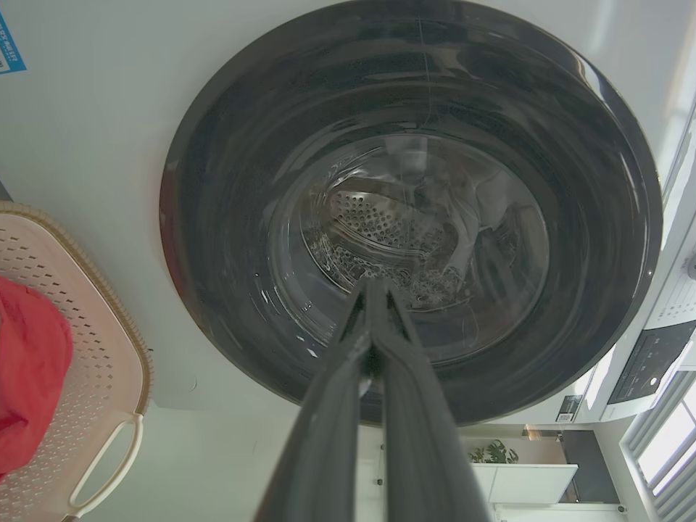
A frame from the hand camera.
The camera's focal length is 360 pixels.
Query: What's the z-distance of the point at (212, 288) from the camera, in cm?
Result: approximately 42.9 cm
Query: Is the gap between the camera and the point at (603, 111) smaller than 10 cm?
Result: no
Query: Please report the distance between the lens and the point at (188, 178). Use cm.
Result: approximately 36.8 cm
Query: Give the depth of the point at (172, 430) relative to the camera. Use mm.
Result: approximately 740 mm
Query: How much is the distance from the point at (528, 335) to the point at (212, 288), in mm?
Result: approximately 378 mm
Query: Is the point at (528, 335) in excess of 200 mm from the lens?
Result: yes
